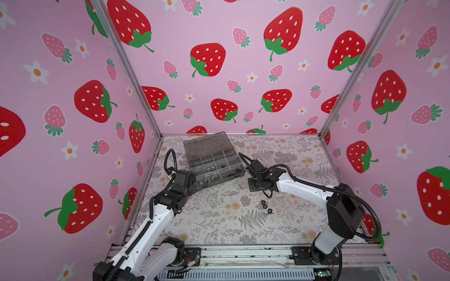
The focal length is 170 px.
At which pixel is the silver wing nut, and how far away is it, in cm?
(208, 180), 98.2 cm
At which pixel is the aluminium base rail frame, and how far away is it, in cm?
(214, 263), 74.4 cm
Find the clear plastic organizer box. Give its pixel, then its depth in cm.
(214, 160), 102.2 cm
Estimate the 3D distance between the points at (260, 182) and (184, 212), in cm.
45.2
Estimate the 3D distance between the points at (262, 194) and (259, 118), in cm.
51.0
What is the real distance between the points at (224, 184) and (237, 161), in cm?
16.7
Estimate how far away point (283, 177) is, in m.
0.607
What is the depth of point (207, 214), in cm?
88.0
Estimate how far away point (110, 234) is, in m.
0.776
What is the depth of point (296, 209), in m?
0.891
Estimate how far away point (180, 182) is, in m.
0.609
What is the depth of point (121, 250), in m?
0.425
